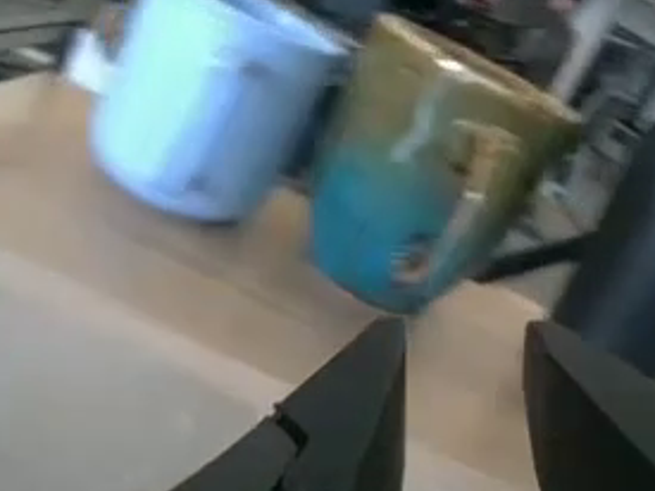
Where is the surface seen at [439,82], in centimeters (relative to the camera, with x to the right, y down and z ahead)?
(4.5, -6.5, 30.2)

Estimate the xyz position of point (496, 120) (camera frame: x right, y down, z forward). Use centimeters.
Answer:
(6.8, -5.0, 30.4)

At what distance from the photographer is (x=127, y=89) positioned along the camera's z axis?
307 mm

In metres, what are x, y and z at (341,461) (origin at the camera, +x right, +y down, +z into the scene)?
(0.001, 0.018, 0.066)

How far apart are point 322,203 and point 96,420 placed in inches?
7.99

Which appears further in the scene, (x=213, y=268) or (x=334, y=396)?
(x=213, y=268)

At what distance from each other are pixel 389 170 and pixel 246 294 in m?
0.078

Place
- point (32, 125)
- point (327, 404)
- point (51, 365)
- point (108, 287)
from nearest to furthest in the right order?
point (327, 404) < point (108, 287) < point (32, 125) < point (51, 365)

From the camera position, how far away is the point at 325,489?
0.062 metres

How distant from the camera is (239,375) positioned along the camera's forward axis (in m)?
0.265

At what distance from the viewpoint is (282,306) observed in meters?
0.316

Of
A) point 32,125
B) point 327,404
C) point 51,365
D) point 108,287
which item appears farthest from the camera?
point 51,365

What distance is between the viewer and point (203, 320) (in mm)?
279

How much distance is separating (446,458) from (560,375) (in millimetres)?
192

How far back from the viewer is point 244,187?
1.115ft

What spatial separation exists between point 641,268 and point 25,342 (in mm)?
361

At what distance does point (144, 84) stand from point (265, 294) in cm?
9.5

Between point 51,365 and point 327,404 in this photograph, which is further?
point 51,365

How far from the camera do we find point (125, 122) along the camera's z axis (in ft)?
1.026

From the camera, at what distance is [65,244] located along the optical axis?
0.932ft

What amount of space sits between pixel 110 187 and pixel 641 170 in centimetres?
23.6

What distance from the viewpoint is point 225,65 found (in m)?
0.291
